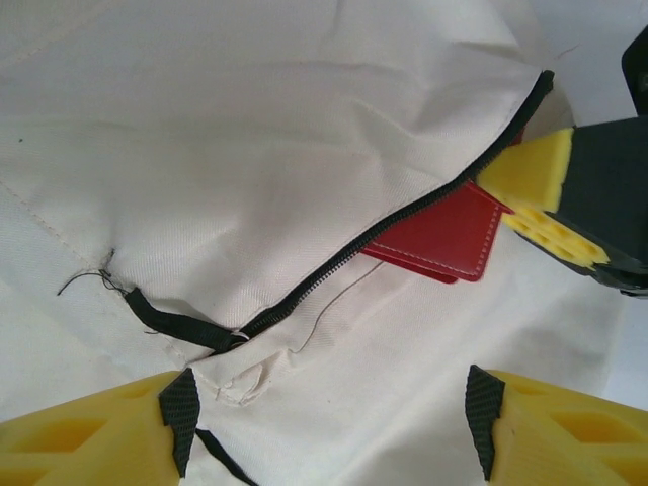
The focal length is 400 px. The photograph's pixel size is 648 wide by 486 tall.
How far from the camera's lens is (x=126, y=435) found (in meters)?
0.064

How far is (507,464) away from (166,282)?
0.141 m

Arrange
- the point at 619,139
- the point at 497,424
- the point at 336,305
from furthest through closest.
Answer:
the point at 336,305
the point at 619,139
the point at 497,424

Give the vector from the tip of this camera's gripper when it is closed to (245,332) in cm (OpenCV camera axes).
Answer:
(-3.5, 0.3, 7.4)

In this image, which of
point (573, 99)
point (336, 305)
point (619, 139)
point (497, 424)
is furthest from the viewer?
point (573, 99)

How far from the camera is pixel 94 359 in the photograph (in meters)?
0.195

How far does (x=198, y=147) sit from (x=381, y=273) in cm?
10.7

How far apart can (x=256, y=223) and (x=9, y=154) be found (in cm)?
10.1

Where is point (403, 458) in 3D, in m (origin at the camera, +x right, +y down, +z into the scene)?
(0.051, 0.138, 0.253)

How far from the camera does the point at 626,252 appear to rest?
14.6cm

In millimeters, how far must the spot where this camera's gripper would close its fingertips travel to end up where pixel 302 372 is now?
118

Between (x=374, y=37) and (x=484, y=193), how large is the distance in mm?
92

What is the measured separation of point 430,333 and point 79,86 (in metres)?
0.210

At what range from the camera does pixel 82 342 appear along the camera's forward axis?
7.56 inches

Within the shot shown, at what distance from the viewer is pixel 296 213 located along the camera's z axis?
17.4 cm

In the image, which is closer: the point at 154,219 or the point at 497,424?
the point at 497,424

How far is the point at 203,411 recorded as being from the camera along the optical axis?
0.649 feet

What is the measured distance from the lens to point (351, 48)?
191 millimetres

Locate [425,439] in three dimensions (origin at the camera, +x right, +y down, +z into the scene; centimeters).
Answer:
(6.5, 12.7, 25.4)

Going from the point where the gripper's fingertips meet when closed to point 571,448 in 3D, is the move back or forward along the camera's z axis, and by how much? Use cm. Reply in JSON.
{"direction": "back", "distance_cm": 3.5}

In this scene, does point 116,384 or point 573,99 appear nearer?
point 116,384

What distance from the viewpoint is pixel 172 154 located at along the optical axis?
6.77 inches

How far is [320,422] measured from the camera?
219 millimetres

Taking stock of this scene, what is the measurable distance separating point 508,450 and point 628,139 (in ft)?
0.449

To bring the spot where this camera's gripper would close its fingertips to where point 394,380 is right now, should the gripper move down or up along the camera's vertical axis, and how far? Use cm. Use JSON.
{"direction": "down", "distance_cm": 4.3}

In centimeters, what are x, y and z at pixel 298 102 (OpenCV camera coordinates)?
(-1.2, -6.3, 18.0)
